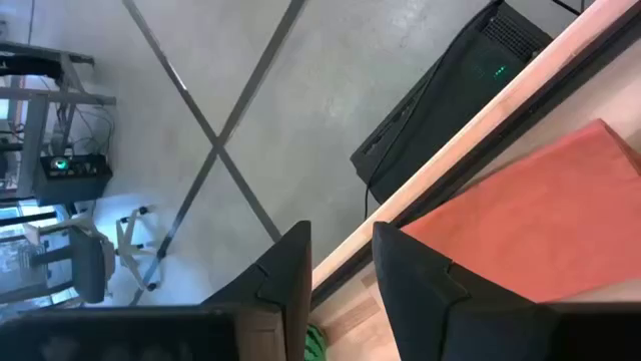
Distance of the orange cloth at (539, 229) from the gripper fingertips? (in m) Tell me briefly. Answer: Estimated at 0.266 metres.
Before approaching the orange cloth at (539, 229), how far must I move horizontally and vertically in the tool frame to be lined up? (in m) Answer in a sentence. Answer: Move the gripper 0.188 metres to the right and 0.089 metres down.
